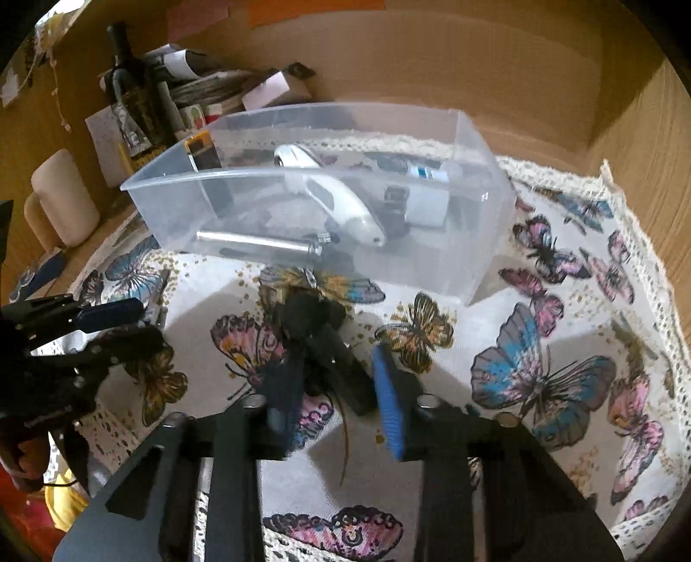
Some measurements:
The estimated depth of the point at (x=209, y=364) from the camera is 131 millimeters.
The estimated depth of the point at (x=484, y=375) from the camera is 115 millimeters.
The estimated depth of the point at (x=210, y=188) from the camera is 130 millimeters.
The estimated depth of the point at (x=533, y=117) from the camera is 235 millimeters.
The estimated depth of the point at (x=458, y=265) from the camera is 128 millimeters.
